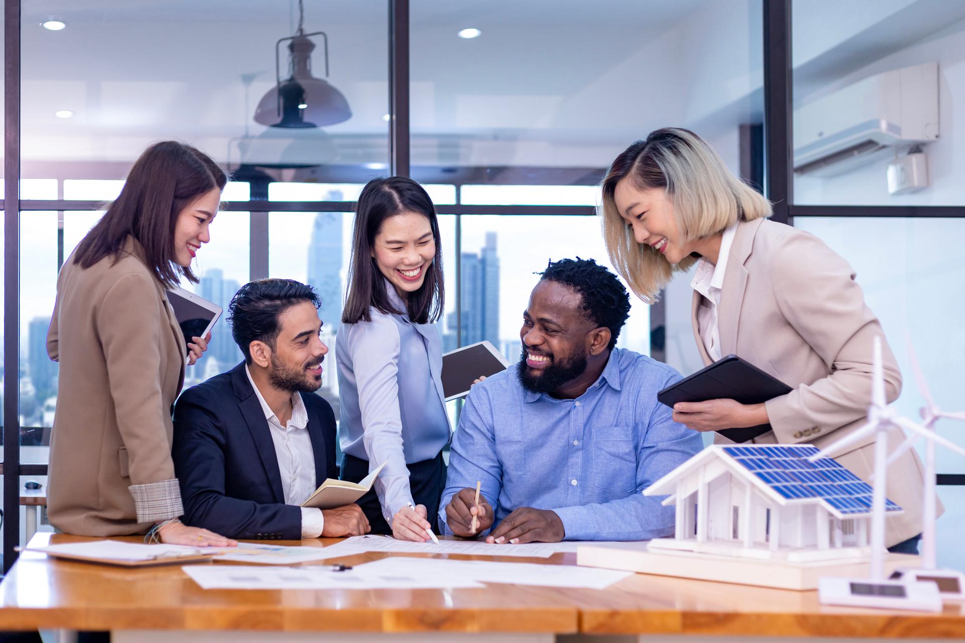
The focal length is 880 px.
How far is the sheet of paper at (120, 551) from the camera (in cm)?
172.3
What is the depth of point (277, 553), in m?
1.79
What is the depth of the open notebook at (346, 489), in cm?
204.9
